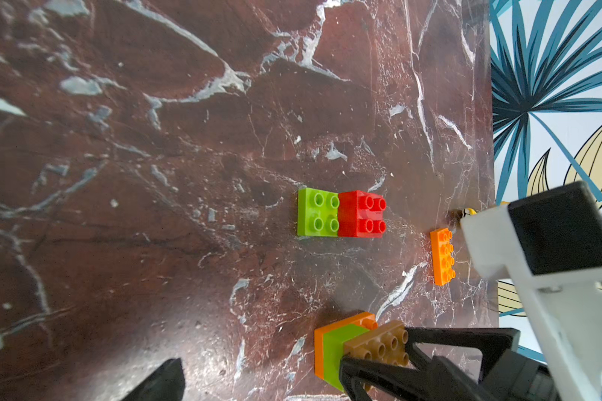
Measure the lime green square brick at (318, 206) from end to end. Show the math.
Real span ≈ 3.1 cm
Opposite edges: (317, 235), (319, 190)
Span in pixels = sqrt((319 - 317)^2 + (235 - 190)^2) = 45 px
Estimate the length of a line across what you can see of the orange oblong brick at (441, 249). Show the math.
Real span ≈ 6.7 cm
Opposite edges: (440, 228), (445, 283)
Span in pixels = sqrt((445 - 440)^2 + (283 - 228)^2) = 55 px
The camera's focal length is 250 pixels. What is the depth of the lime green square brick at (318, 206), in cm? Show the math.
Depth = focal length * real span / span in pixels = 250 * 3.1 / 45 = 17.2 cm
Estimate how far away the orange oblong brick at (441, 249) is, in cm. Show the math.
Depth = focal length * real span / span in pixels = 250 * 6.7 / 55 = 30.5 cm
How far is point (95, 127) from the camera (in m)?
0.111
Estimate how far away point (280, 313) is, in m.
0.172
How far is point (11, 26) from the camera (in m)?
0.096
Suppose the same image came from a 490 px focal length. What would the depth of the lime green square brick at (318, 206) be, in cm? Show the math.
Depth = focal length * real span / span in pixels = 490 * 3.1 / 45 = 33.8 cm
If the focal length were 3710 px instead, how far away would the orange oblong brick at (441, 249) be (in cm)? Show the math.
Depth = focal length * real span / span in pixels = 3710 * 6.7 / 55 = 451.9 cm
